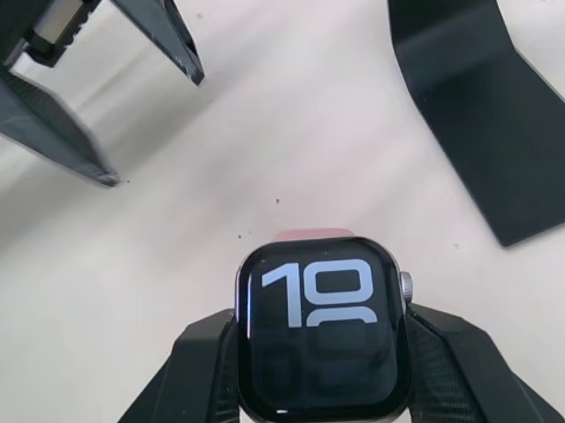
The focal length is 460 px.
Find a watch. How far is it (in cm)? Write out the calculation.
Location: (320, 303)
Opposite edges: (238, 336), (404, 330)
Size in pixels = √((404 − 238)² + (336 − 330)²) = 166 px
True size ≈ 3.2 cm
Depth = focal length × true size / size in pixels = 460 × 3.2 / 166 = 8.9 cm
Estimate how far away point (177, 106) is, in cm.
27.8
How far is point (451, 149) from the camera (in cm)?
20.2
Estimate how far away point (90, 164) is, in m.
0.144
